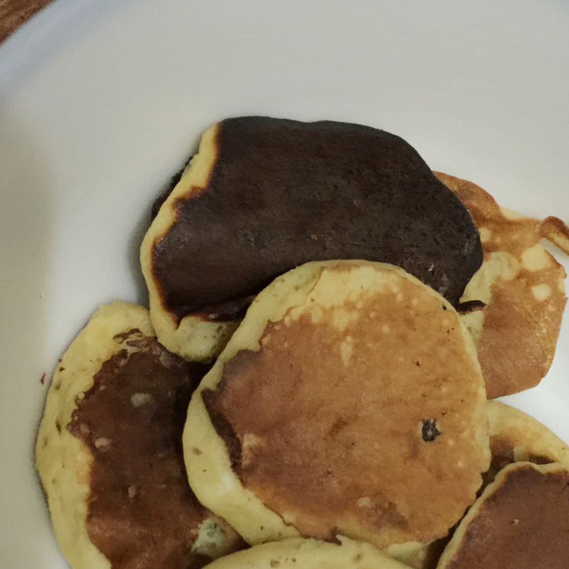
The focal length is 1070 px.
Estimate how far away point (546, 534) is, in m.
0.29
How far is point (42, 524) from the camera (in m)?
0.26
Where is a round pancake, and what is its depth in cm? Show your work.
Pixel: (294, 221)
Edge pixels: (140, 255), (444, 187)
Size in the image = sqrt((444 - 140)^2 + (255 - 187)^2) = 312 px
True size: about 7.6 cm
Depth = focal length * true size / size in the image = 1070 * 7.6 / 312 = 26.1 cm
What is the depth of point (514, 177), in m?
0.31
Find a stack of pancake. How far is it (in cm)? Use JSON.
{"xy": [354, 486], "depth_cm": 26.6}
